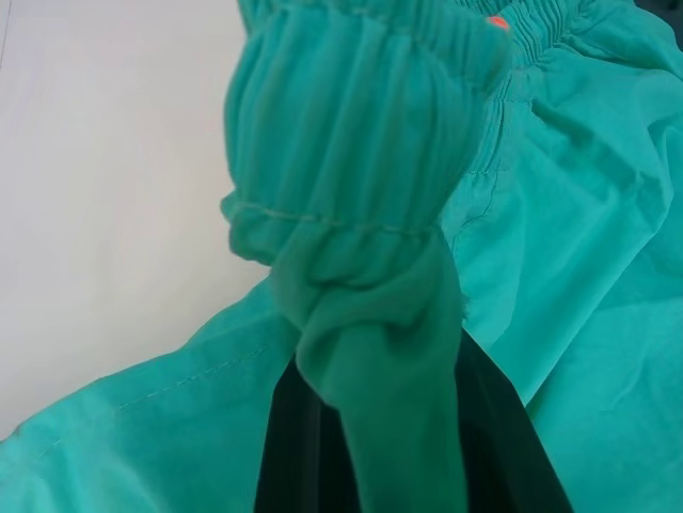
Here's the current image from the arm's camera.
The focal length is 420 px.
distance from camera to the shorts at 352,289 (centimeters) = 6.1
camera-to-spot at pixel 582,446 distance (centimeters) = 11.3
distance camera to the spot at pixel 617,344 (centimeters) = 12.0
